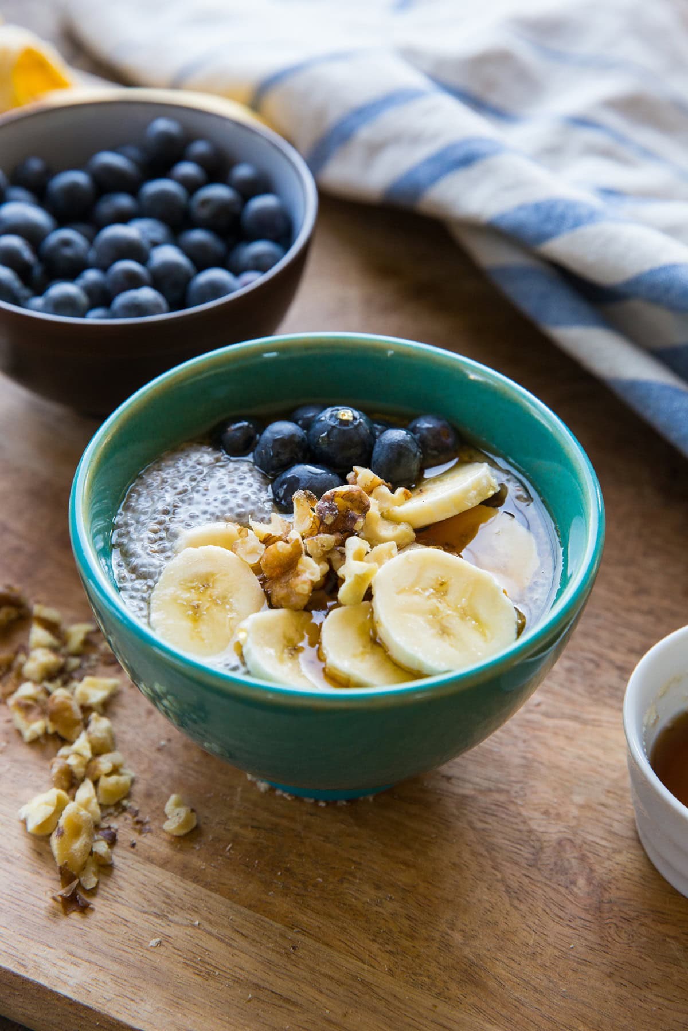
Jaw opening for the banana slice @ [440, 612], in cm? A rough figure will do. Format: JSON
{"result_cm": 4}
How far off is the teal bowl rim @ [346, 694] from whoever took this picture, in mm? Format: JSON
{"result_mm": 329}
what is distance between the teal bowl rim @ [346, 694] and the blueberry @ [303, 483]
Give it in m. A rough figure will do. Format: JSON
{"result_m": 0.08}
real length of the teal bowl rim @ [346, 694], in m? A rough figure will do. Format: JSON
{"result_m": 0.12}
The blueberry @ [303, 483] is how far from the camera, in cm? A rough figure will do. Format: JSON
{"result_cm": 40}
